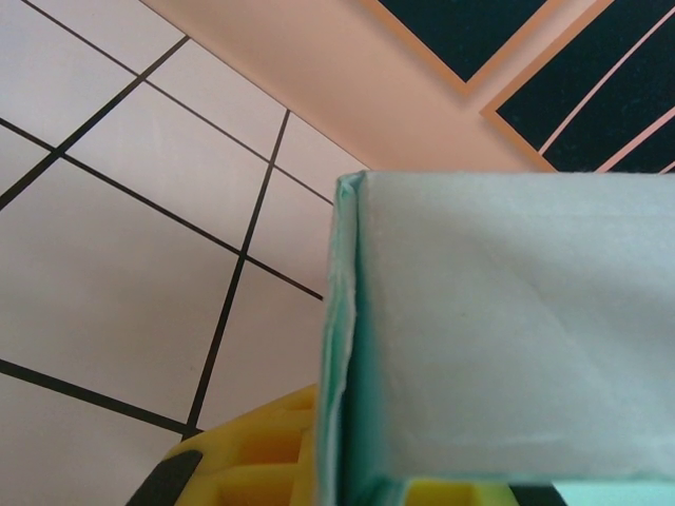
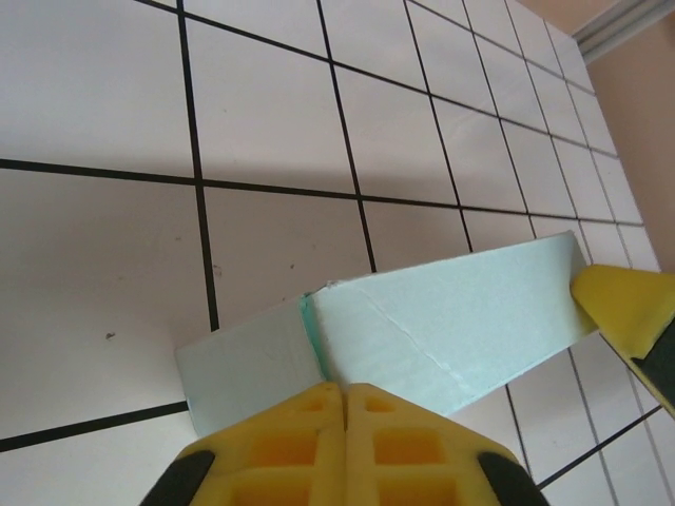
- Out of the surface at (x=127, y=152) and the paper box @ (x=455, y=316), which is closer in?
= paper box @ (x=455, y=316)
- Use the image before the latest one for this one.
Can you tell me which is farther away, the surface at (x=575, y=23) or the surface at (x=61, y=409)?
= surface at (x=575, y=23)
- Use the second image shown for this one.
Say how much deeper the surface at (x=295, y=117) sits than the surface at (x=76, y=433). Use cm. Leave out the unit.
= 10.4
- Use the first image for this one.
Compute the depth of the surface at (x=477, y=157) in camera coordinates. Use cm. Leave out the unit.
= 44.1
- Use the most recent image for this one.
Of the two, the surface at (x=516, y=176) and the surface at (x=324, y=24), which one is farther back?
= surface at (x=516, y=176)
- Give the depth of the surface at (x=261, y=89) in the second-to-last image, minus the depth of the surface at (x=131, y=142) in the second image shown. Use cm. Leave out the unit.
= 18.8
